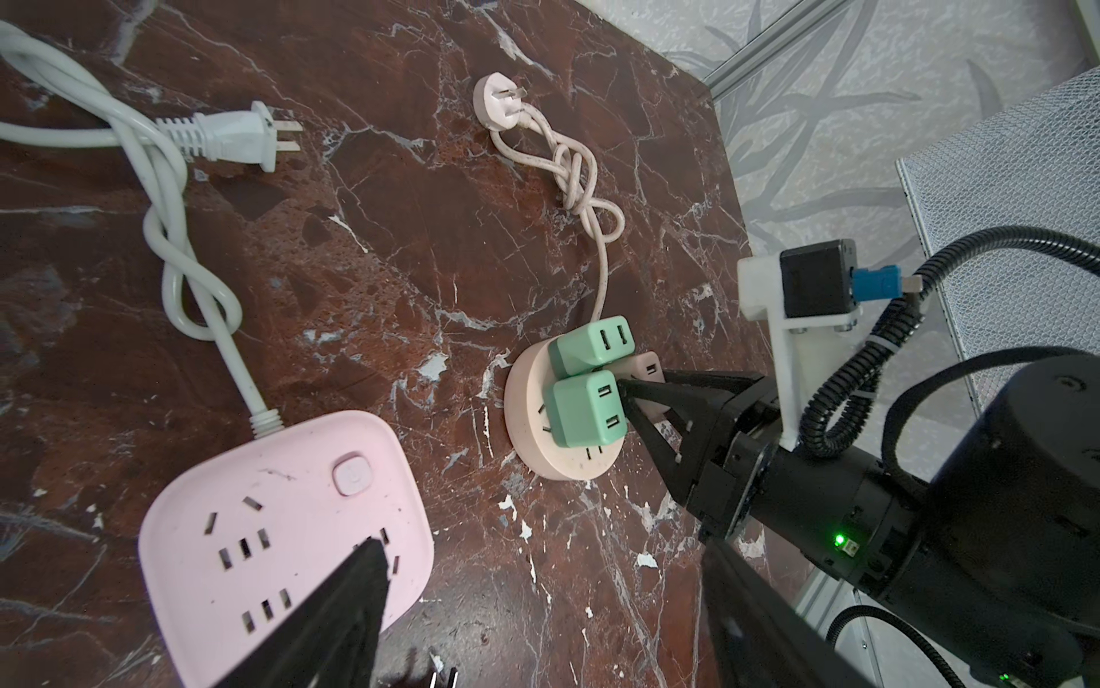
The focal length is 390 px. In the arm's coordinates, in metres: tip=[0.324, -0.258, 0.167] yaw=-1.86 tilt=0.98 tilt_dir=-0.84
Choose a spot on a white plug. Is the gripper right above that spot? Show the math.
White plug: at (238, 133)
Going straight down, the gripper lands at: (383, 524)
Error right in the picture: about -0.088 m
Error up in the picture: about 0.167 m
Picture right, in the arm's axes = (cos(yaw), sin(yaw)) = (cos(-1.86), sin(-1.86)) = (-0.285, -0.958)
Picture up, in the arm's axes = (-sin(yaw), cos(yaw)) = (0.958, -0.285)
Move = error right * picture right + error up * picture up = -0.088 * (-0.285, -0.958) + 0.167 * (0.958, -0.285) = (0.185, 0.037) m
Target = tip + move = (0.324, -0.258) + (0.185, 0.037) = (0.509, -0.221) m
Distance to move = sqrt(0.185^2 + 0.037^2) = 0.189 m
Lined up (within 0.02 m)? 0.189 >= 0.02, so no
